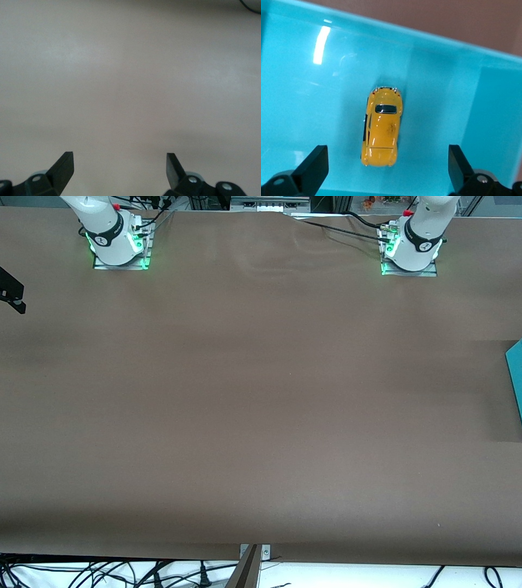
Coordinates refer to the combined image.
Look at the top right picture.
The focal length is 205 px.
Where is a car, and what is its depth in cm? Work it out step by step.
Pixel: (382, 127)
Edge pixels: (377, 166), (387, 87)
Apparent size = √((387 - 377)² + (166 - 87)²) = 80 px
True size ≈ 9.3 cm
Distance from the camera = focal length · true size / apparent size = 205 · 9.3 / 80 = 23.8 cm
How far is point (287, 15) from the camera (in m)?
0.228
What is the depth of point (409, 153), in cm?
28.6
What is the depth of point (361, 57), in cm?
25.3
